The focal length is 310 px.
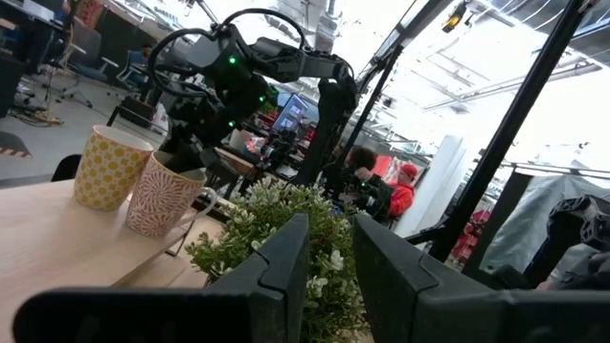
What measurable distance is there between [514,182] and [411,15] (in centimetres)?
151.7

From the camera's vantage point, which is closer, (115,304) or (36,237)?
(115,304)

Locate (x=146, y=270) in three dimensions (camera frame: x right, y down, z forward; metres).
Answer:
(-0.227, 0.142, 0.440)

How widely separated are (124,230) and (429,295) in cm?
47.1

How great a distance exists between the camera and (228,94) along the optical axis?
0.46m

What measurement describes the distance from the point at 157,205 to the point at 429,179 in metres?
4.39

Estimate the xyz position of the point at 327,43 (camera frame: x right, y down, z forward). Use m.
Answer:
(0.320, -1.861, 4.520)

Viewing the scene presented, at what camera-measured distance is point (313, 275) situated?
0.24m

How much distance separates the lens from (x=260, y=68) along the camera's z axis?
0.45 meters

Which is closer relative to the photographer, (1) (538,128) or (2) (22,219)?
(2) (22,219)

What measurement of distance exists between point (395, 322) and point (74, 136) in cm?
409.5

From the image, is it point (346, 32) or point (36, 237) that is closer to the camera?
point (36, 237)

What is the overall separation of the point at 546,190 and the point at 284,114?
2303 millimetres

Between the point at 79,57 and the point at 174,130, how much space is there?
502.3 cm

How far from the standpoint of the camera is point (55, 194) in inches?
17.06

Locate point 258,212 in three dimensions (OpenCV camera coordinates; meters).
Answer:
(-0.042, 0.036, 0.277)

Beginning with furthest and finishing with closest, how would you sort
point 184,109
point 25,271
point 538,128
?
point 538,128 → point 184,109 → point 25,271

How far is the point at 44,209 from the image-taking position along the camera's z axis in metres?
0.39

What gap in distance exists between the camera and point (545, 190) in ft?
6.70

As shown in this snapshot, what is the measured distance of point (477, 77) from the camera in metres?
3.73

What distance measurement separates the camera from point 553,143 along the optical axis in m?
3.54

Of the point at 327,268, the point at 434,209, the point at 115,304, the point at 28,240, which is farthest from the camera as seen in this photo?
the point at 434,209

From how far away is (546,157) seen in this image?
354.9 centimetres
